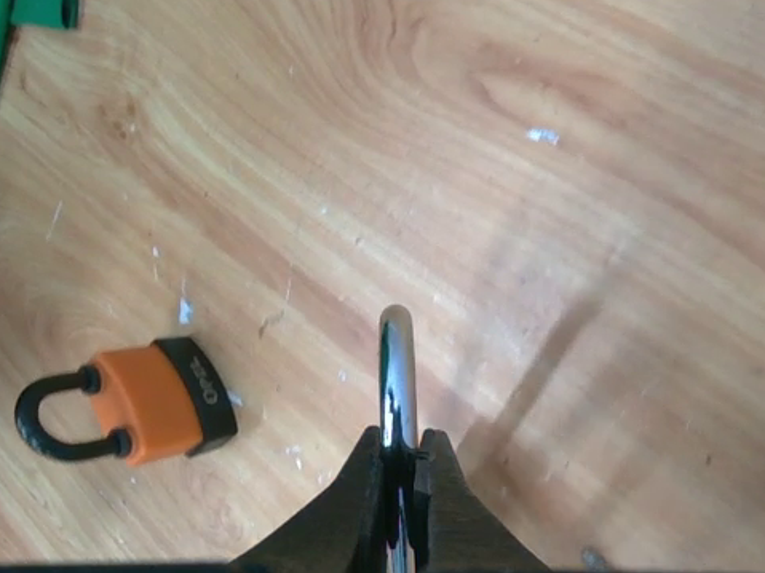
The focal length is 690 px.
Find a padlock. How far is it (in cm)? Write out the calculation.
Position in the image: (155, 391)
Edges: (19, 433), (223, 386)
Size in the image = √((223 − 19)² + (433 − 386)²) = 209 px
Real size ≈ 7.1 cm
Depth = focal length × real size ÷ size in the image = 690 × 7.1 ÷ 209 = 23.4 cm
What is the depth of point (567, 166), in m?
0.190
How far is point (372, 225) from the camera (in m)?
0.224
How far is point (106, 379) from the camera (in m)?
0.236
